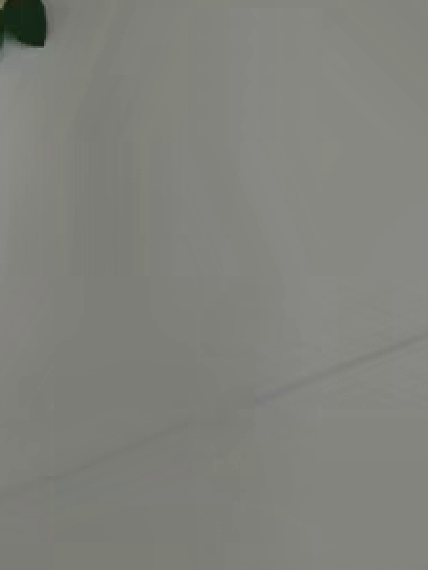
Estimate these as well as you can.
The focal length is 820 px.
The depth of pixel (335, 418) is 335 millimeters.
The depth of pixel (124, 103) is 450 millimeters.
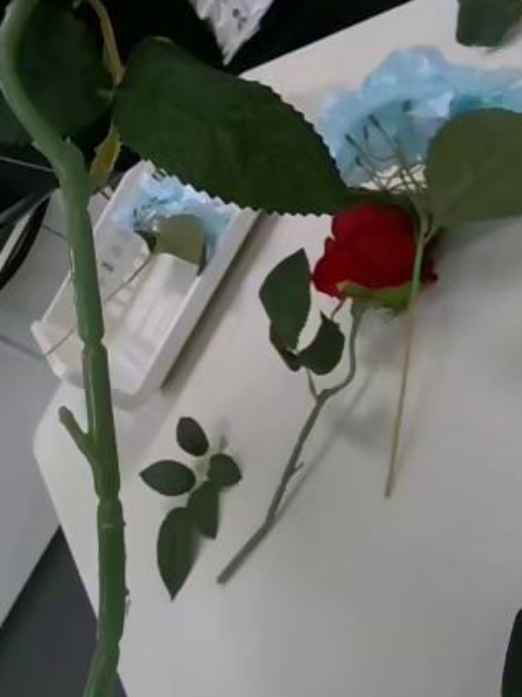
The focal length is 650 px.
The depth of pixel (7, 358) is 2380 millimeters.
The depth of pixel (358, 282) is 460 millimeters.
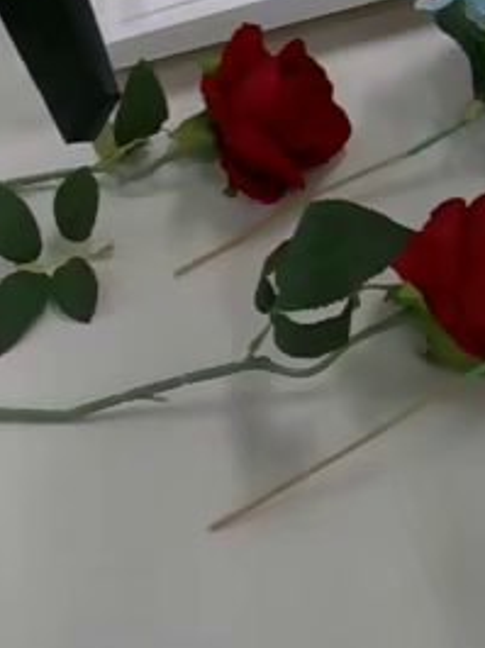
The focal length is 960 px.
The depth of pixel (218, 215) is 570 millimeters.
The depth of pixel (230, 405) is 476 millimeters.
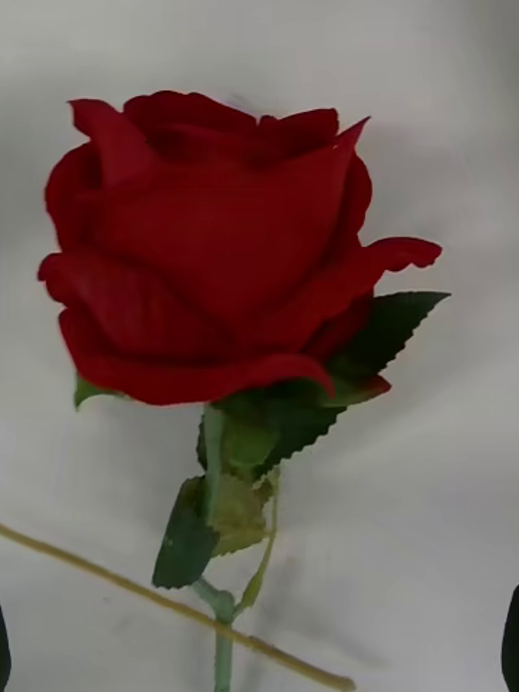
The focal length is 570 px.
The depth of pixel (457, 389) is 161 millimeters.
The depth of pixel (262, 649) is 203 millimeters.
